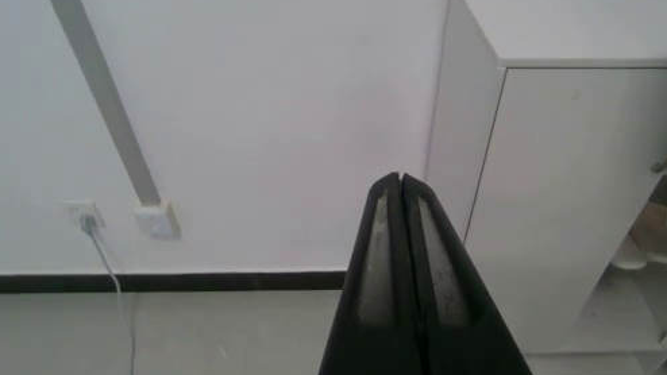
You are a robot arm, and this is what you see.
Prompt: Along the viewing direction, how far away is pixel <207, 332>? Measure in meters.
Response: Looks like 0.976 meters.

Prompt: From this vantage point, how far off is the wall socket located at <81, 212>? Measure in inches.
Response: Approximately 35.1 inches.

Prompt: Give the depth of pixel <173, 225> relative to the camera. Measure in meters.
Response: Looks like 0.893 meters.

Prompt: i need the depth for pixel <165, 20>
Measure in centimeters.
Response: The depth is 64.7 centimeters.

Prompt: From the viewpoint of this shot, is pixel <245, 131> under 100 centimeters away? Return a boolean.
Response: True

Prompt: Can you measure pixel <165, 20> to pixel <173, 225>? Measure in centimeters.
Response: It comes to 40.4 centimeters.

